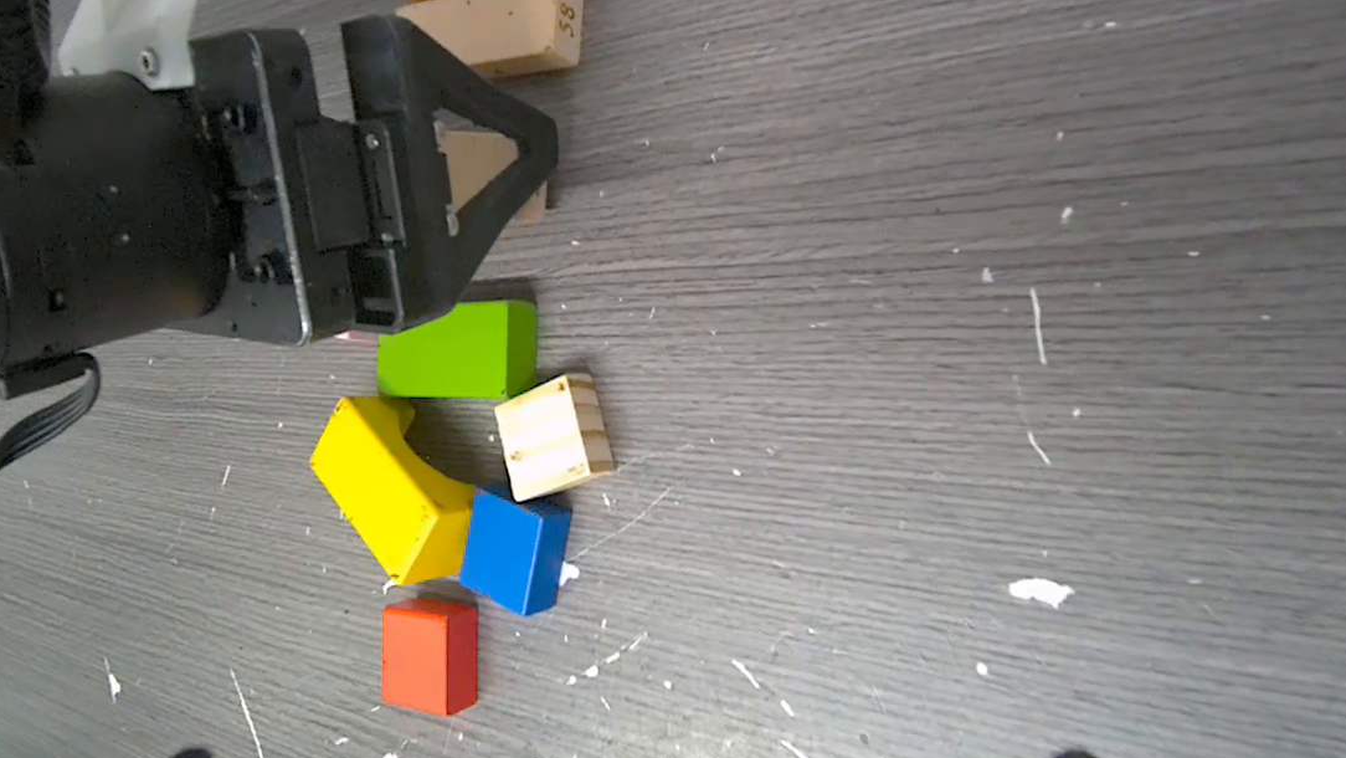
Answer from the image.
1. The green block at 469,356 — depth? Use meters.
0.270 meters.
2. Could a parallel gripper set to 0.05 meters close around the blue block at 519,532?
Yes.
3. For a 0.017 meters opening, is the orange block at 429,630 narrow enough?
No.
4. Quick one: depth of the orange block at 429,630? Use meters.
0.269 meters.
